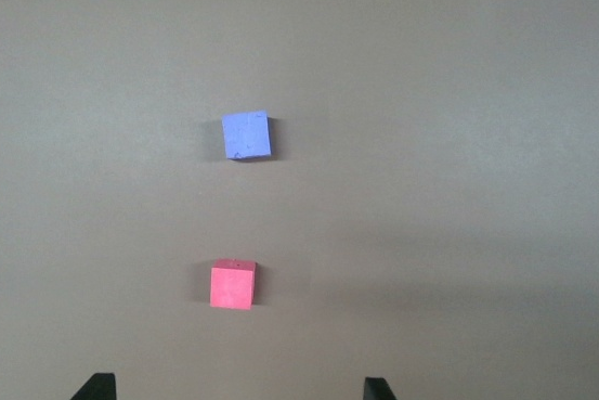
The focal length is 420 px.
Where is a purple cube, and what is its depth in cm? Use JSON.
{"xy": [247, 140], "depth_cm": 57.8}
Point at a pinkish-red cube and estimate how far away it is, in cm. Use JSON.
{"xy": [233, 275], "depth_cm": 60.9}
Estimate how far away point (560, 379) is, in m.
0.68
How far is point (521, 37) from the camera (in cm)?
59.9
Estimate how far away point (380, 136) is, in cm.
62.7
